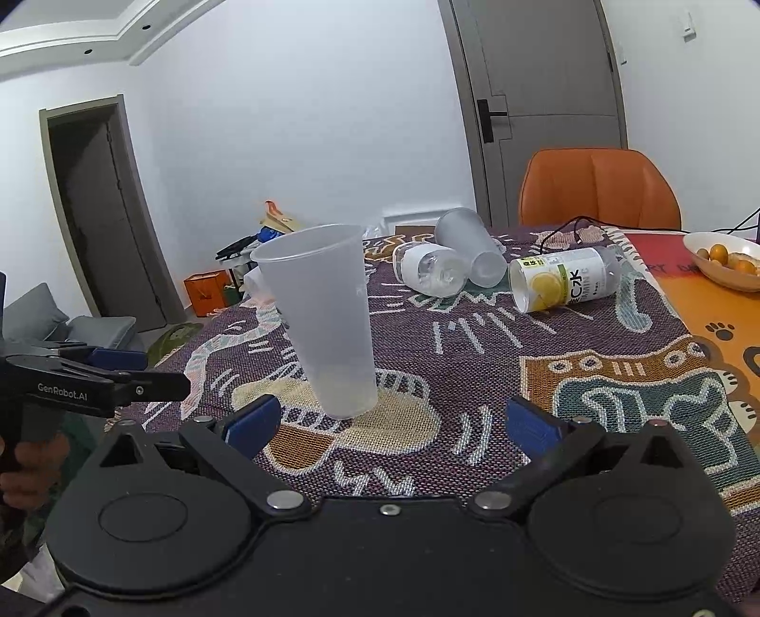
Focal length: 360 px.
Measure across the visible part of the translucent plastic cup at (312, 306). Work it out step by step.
True size: about 15.2 cm
Opposite edges: (306, 229), (321, 407)
Size in the image = sqrt((321 - 306)^2 + (407 - 229)^2) = 179 px
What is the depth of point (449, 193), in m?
1.852
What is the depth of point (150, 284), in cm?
250.9
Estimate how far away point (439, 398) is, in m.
0.296
